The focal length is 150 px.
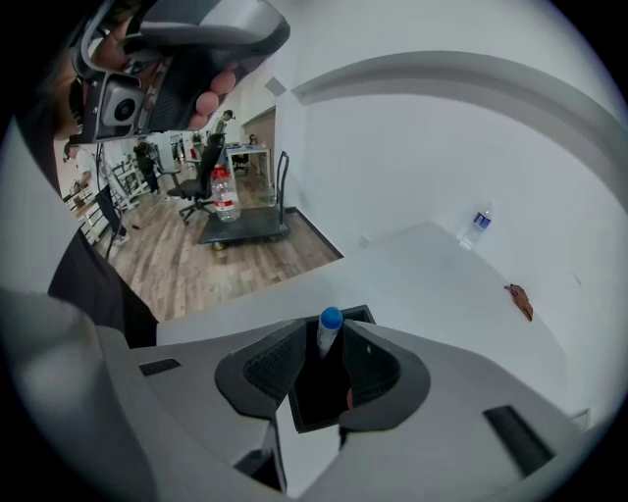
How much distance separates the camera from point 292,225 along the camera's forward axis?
1.54 meters

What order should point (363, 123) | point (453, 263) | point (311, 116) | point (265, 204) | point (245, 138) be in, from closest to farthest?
point (453, 263) → point (363, 123) → point (311, 116) → point (265, 204) → point (245, 138)

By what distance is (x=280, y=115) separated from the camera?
1.18 metres

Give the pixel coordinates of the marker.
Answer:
(329, 333)

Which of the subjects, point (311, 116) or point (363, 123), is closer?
point (363, 123)

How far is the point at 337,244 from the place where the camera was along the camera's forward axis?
128.9cm

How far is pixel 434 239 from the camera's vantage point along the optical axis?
456mm

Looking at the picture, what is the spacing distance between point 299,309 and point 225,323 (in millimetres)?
130

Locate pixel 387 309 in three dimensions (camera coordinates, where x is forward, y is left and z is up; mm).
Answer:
(254, -135, -117)

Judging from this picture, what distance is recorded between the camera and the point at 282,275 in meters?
1.08

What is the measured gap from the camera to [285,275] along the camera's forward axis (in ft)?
3.56

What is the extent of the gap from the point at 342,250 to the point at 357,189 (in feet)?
1.73

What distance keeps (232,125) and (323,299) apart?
4501 millimetres

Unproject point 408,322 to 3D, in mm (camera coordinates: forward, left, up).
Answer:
(235, -174, -139)

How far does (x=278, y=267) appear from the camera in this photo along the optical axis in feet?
3.70

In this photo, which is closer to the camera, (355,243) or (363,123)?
(363,123)

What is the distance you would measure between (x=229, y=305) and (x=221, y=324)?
3.6cm

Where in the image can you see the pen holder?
(314, 392)

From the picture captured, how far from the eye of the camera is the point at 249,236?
1.14 meters
